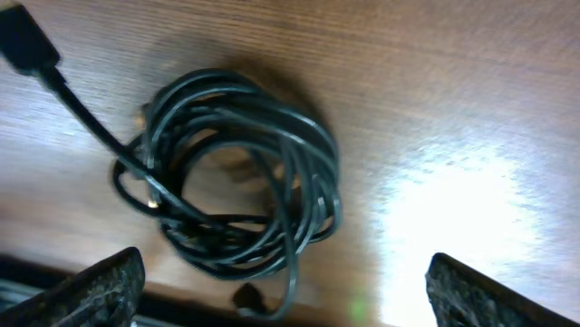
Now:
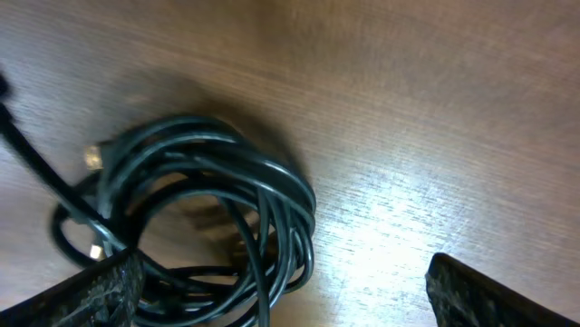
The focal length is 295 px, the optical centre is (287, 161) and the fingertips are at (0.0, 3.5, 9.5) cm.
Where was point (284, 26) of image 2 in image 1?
out of view
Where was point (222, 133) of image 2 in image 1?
[239, 85]
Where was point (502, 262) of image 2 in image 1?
[562, 209]
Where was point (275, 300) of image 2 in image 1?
[302, 245]
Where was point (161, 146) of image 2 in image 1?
[186, 100]
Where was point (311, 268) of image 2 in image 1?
[339, 216]
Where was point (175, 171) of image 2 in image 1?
[205, 125]
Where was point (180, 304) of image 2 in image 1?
[219, 245]
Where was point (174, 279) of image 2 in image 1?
[214, 223]
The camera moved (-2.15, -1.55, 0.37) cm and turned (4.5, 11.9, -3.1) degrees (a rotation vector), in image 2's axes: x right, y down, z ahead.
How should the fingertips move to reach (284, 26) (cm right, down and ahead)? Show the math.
Match in image 1: out of view, so can't triangulate
Depth by eye ≈ 13.6 cm
Right of the camera = (x - centre x) · depth / focal length = (284 - 287) · 13.6 / 295 = -0.1 cm
Down from the camera = (y - centre y) · depth / focal length = (26 - 161) · 13.6 / 295 = -6.2 cm
Offset = (right, down, depth) - fingertips = (-0.1, -6.2, 13.6) - (0.0, 3.5, 9.5) = (-0.1, -9.7, 4.1) cm
Would the fingertips close on that exact spot? no
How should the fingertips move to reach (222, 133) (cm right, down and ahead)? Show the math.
Match in image 1: (239, 85)
Lens distortion: small
With the camera's turn undone = (239, 85) rotated by (-4.5, -11.9, 3.1) degrees = (178, 102)
Shift in x = 178 - 222 = -44 px
Pixels from centre = 178 - 287 = -109 px
Depth = (focal length · move right - pixels from centre · move ahead) / shift = (295 · (-2.15) - (-109) · 0.37) / (-44) = (-634.25 - (-40.33)) / (-44) = -593.92 / (-44) = 13.5 cm
Right of the camera = (x - centre x) · depth / focal length = (222 - 287) · 13.5 / 295 = -3.0 cm
Down from the camera = (y - centre y) · depth / focal length = (133 - 161) · 13.5 / 295 = -1.3 cm
Offset = (right, down, depth) - fingertips = (-3.0, -1.3, 13.5) - (0.0, 3.5, 9.5) = (-3.0, -4.8, 4.0) cm
Would the fingertips close on that exact spot? no
